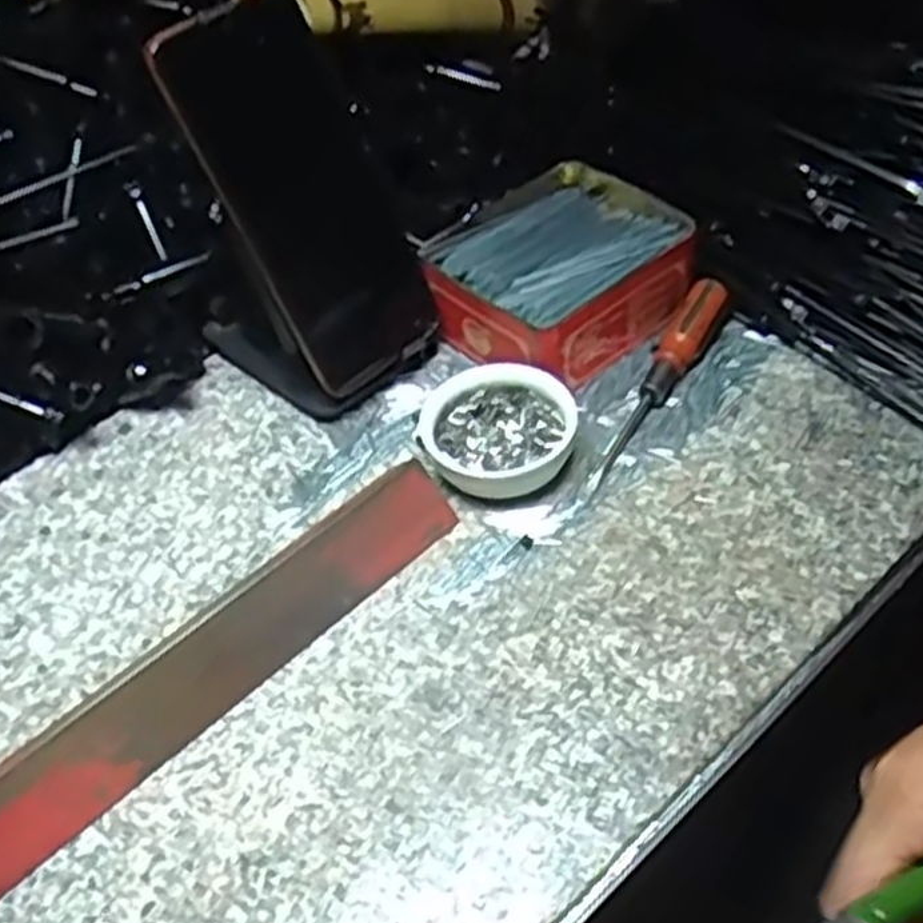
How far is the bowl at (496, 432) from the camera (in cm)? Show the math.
Edges: (414, 431), (577, 430)
Real size parallel to the image plane ≈ 7.8 cm
Size in the image = √((577 − 414)² + (431 − 430)²) = 163 px
Focal length ≈ 1010 px
Distance from the camera = focal length × real size / size in the image = 1010 × 7.8 / 163 = 48.3 cm
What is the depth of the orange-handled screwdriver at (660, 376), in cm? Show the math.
Edges: (720, 282), (589, 497)
Real size parallel to the image plane ≈ 12.5 cm
Size in the image = √((720 − 589)² + (497 − 282)²) = 252 px
Distance from the camera = focal length × real size / size in the image = 1010 × 12.5 / 252 = 50.1 cm
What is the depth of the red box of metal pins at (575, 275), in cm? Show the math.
Edges: (454, 349), (677, 208)
Real size parallel to the image plane ≈ 14.0 cm
Size in the image = √((677 − 454)² + (349 − 208)²) = 264 px
Distance from the camera = focal length × real size / size in the image = 1010 × 14.0 / 264 = 53.6 cm
